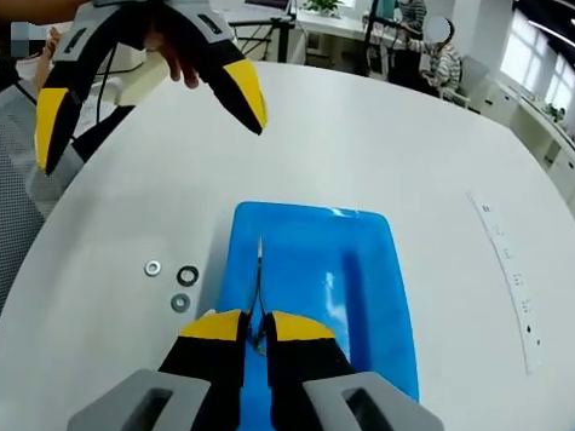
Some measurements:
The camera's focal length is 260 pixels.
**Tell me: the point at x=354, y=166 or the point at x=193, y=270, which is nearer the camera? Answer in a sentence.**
Of the point at x=193, y=270 and the point at x=354, y=166, the one nearer the lens is the point at x=193, y=270.

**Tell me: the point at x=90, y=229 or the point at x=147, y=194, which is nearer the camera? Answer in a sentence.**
Of the point at x=147, y=194 and the point at x=90, y=229, the one nearer the lens is the point at x=90, y=229.

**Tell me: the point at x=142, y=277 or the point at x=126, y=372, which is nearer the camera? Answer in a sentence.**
Of the point at x=126, y=372 and the point at x=142, y=277, the one nearer the lens is the point at x=126, y=372.

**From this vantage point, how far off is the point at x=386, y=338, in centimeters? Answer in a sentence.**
Relative to the camera, the point at x=386, y=338 sits at a depth of 15.8 centimeters.

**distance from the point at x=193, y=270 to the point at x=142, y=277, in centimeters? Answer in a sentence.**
The real-world distance between the point at x=193, y=270 and the point at x=142, y=277 is approximately 4.6 centimeters.

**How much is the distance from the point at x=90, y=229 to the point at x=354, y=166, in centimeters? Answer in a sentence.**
Going straight from the point at x=90, y=229 to the point at x=354, y=166 covers 32.6 centimeters.

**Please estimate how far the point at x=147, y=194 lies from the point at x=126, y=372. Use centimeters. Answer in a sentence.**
The Euclidean distance from the point at x=147, y=194 to the point at x=126, y=372 measures 18.6 centimeters.

